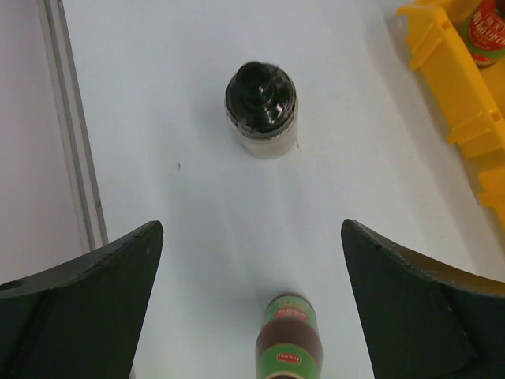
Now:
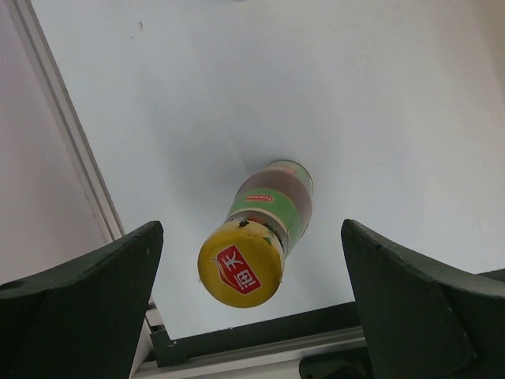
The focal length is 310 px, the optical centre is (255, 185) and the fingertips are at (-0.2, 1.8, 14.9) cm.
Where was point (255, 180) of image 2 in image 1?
[278, 331]
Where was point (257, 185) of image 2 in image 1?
[282, 340]
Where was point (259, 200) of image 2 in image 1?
[290, 362]
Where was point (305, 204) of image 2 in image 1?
[319, 353]
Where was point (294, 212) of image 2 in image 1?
[315, 369]
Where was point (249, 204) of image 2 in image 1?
[282, 365]
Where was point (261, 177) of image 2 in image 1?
[282, 327]
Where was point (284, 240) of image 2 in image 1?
out of view
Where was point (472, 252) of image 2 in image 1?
out of view
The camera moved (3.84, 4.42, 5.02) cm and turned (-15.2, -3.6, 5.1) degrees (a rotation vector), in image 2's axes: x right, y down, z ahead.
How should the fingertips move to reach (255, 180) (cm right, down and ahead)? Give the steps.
In image 1: (278, 331)
Lens distortion: small
Corrected for the turn = (278, 331) rotated by (15.2, 3.6, -5.1) degrees = (304, 237)
Parallax in y = 237 - 180 = 57 px
Pixels from centre = 237 - 185 = 52 px
Depth = (focal length · move down - pixels from centre · move ahead) / parallax = (310 · 4.42 - 52 · 5.02) / 57 = (1370.2 - 261.04) / 57 = 1109.16 / 57 = 19.5 cm
Right of the camera = (x - centre x) · depth / focal length = (255 - 255) · 19.5 / 310 = 0.0 cm
Down from the camera = (y - centre y) · depth / focal length = (180 - 185) · 19.5 / 310 = -0.3 cm
From the fingertips = (right, down, depth) - fingertips = (0.0, -0.3, 19.5) - (-0.2, 1.8, 14.9) = (0.2, -2.1, 4.6) cm
Between the fingers? no
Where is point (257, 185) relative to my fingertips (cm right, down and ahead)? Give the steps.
In image 1: (282, 340)
Lens distortion: small
Corrected for the turn = (282, 340) rotated by (15.2, 3.6, -5.1) degrees = (308, 245)
Parallax in y = 245 - 185 = 60 px
Pixels from centre = 245 - 185 = 60 px
Depth = (focal length · move down - pixels from centre · move ahead) / parallax = (310 · 4.42 - 60 · 5.02) / 60 = (1370.2 - 301.2) / 60 = 1069 / 60 = 17.8 cm
Right of the camera = (x - centre x) · depth / focal length = (257 - 255) · 17.8 / 310 = 0.1 cm
Down from the camera = (y - centre y) · depth / focal length = (185 - 185) · 17.8 / 310 = 0.0 cm
From the fingertips = (right, down, depth) - fingertips = (0.1, 0.0, 17.8) - (-0.2, 1.8, 14.9) = (0.3, -1.8, 2.9) cm
Between the fingers? no
